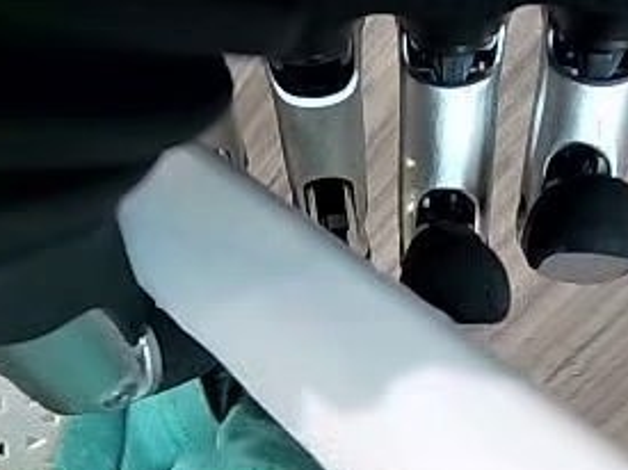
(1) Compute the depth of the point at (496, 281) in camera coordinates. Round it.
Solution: The camera is 5 inches from the point at (496, 281).
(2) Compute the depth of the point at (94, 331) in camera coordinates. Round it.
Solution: The camera is 4 inches from the point at (94, 331).
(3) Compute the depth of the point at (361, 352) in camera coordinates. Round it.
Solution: The camera is 3 inches from the point at (361, 352).
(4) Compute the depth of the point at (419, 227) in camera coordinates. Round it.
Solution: The camera is 6 inches from the point at (419, 227).
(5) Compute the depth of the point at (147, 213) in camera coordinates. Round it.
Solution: The camera is 4 inches from the point at (147, 213).
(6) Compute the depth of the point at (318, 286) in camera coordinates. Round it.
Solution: The camera is 3 inches from the point at (318, 286).
